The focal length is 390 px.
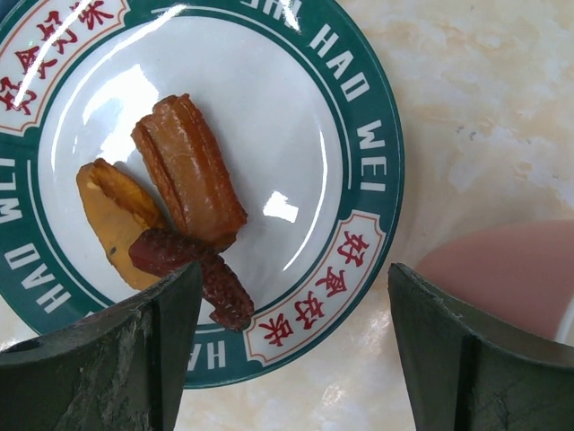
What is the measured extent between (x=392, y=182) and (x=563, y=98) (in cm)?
10.1

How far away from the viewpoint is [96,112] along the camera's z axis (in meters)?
0.193

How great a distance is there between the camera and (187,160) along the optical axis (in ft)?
0.574

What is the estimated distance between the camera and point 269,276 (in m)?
0.194

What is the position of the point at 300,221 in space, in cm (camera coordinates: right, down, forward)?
(0.7, 0.3, 19.0)

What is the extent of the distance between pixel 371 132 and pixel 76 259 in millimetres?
154

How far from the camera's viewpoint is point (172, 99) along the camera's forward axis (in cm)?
17.8

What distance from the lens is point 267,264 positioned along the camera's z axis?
0.640 ft

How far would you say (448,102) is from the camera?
187 millimetres

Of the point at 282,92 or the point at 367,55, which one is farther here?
the point at 282,92

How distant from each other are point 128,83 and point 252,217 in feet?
0.290

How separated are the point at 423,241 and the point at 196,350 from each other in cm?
12.3

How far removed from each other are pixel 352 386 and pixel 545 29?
0.665ft

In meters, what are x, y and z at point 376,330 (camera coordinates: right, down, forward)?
(0.046, 0.059, 0.197)

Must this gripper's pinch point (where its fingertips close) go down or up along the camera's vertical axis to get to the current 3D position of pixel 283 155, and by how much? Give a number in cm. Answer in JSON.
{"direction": "up", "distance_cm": 5.0}

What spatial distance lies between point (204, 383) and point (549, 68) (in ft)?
0.734

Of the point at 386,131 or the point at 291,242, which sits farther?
the point at 291,242

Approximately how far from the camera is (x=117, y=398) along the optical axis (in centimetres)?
8.1

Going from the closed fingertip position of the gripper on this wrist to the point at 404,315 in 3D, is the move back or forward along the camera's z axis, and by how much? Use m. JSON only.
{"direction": "back", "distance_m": 0.025}

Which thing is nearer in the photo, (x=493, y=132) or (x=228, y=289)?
(x=228, y=289)

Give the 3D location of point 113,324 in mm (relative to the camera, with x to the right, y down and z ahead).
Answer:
(-39, 25, 89)

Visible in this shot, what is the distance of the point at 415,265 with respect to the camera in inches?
7.61

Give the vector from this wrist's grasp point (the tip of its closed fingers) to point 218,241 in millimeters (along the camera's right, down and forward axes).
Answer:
(-33, -10, 25)

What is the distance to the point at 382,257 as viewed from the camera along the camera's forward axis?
170 millimetres

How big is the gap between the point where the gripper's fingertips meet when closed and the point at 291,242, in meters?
0.043
